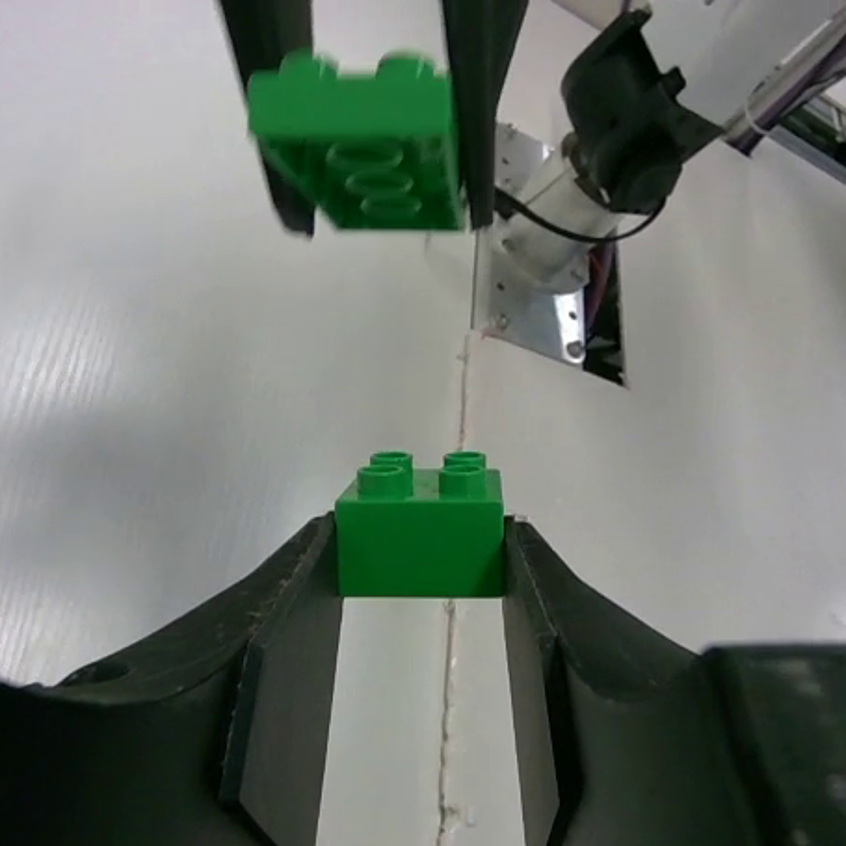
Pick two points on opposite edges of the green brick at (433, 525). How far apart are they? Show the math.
Real span ≈ 3.1 cm
Opposite edges: (337, 525), (502, 525)
Span in pixels = 502 - 337 = 165 px
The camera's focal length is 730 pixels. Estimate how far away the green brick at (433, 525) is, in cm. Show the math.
Distance = focal length × real span / span in pixels = 730 × 3.1 / 165 = 13.7 cm
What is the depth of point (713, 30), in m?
0.360
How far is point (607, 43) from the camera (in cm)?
40.3
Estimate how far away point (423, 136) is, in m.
0.113
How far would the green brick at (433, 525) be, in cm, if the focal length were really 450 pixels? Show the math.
Distance = focal length × real span / span in pixels = 450 × 3.1 / 165 = 8.5 cm
